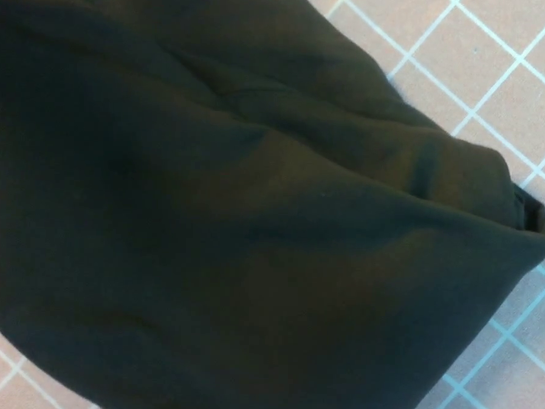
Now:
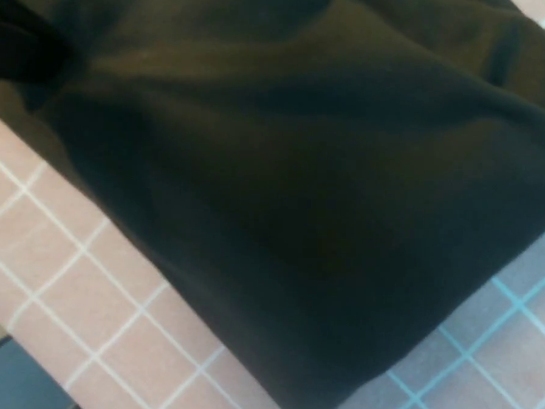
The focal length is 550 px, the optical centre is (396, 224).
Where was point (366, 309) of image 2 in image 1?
[310, 406]
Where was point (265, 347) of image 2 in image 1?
out of view
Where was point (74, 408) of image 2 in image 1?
out of view
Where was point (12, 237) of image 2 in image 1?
out of view
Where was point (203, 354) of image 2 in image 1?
out of view
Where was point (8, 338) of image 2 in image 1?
out of view
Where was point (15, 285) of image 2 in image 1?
out of view
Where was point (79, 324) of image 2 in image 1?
out of view
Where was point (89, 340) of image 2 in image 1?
out of view
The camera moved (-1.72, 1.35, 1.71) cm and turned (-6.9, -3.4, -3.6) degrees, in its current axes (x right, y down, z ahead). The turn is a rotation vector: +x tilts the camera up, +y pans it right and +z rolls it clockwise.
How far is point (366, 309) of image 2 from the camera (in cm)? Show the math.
Same point in image 1: (310, 406)
Lens distortion: small
Corrected for the turn = (310, 406) rotated by (6.9, 3.4, 3.6) degrees = (337, 329)
Shift in x = 337 - 366 = -29 px
Pixels from centre = 337 - 396 = -59 px
Depth = (focal length · move right - pixels from centre · move ahead) / shift = (550 · (-1.72) - (-59) · 1.71) / (-29) = (-946 - (-100.89)) / (-29) = -845.11 / (-29) = 29.1 cm
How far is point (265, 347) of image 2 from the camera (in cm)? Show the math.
Same point in image 1: out of view, so can't triangulate
Depth ≈ 29.9 cm
